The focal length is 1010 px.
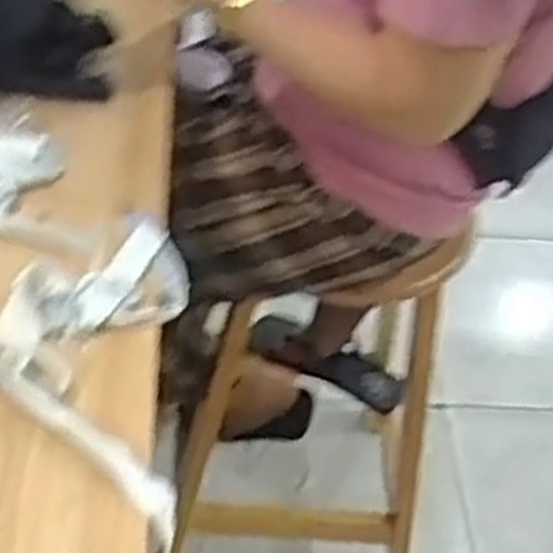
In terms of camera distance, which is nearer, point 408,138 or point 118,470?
point 118,470

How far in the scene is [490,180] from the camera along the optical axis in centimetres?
93.7

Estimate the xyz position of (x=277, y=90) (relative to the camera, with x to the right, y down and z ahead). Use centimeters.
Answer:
(0.0, -17.1, 92.2)

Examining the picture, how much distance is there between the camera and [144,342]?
70.6 centimetres

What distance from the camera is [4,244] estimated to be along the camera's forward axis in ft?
2.489

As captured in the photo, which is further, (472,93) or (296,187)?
(296,187)

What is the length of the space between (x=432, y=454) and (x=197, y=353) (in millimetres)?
660

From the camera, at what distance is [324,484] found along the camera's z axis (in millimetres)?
1663

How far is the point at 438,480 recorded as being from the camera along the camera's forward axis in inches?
65.34

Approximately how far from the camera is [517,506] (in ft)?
5.418

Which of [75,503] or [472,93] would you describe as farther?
[472,93]

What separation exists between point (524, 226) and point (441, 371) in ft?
2.704

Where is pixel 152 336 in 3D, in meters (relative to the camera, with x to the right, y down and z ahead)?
(-0.088, 0.042, 0.710)

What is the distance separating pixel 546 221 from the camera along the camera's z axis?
2532 mm

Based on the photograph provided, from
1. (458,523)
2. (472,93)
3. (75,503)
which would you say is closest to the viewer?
(75,503)

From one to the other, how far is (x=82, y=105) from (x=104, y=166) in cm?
6.1

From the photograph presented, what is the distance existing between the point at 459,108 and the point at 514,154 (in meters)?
0.165

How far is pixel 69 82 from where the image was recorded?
88.7cm

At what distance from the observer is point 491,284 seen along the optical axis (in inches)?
77.08

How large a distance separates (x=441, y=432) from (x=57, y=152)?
41.16 inches

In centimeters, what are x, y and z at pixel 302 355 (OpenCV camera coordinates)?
(3.7, 11.9, 153.8)

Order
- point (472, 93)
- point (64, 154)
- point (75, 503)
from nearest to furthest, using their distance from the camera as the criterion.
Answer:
point (75, 503) < point (472, 93) < point (64, 154)

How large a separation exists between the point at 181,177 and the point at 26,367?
32.0cm
